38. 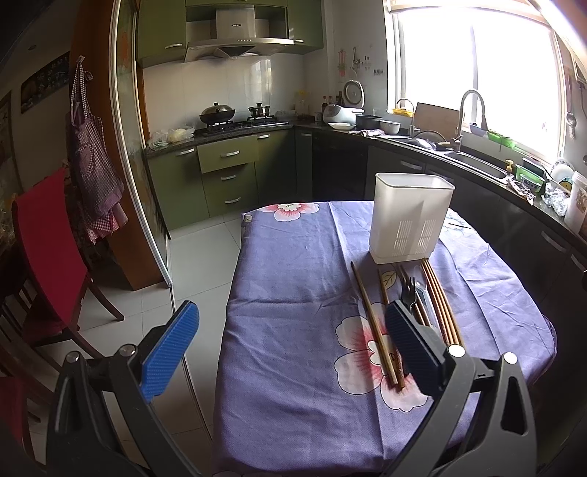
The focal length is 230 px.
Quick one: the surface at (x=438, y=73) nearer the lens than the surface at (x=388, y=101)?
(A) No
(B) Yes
B
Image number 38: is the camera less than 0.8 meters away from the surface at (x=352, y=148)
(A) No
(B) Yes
A
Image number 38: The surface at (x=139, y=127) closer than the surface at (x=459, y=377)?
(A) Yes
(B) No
B
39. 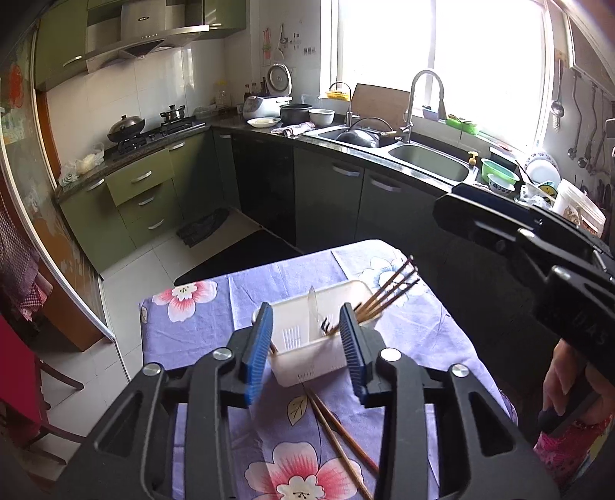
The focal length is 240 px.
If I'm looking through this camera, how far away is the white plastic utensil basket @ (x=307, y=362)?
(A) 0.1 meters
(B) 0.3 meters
B
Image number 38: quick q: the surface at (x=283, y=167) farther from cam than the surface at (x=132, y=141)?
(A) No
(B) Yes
B
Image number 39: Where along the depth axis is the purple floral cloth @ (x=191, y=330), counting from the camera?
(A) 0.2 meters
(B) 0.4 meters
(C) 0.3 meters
B
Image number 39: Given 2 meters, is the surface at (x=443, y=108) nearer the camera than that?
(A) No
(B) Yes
B
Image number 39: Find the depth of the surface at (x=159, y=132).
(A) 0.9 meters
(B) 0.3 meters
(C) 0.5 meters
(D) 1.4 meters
D
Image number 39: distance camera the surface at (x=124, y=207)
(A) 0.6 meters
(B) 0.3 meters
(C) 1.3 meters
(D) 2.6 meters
C
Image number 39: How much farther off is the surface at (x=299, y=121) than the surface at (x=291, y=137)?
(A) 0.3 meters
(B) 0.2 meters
B
